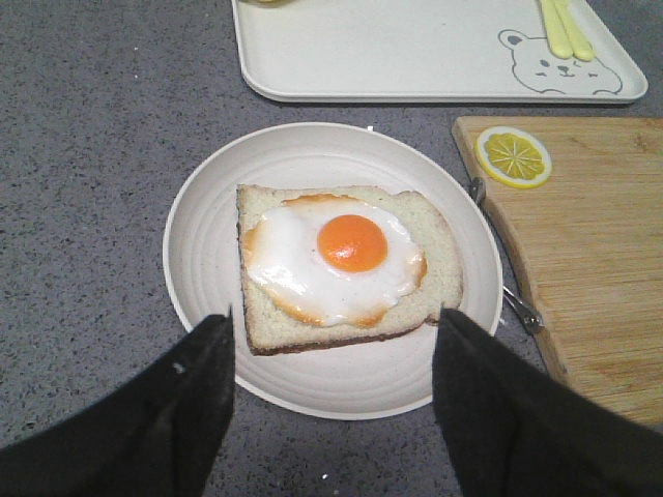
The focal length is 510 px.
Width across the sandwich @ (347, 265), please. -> Something like 0.135m.
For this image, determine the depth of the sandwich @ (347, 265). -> About 0.291m from the camera.
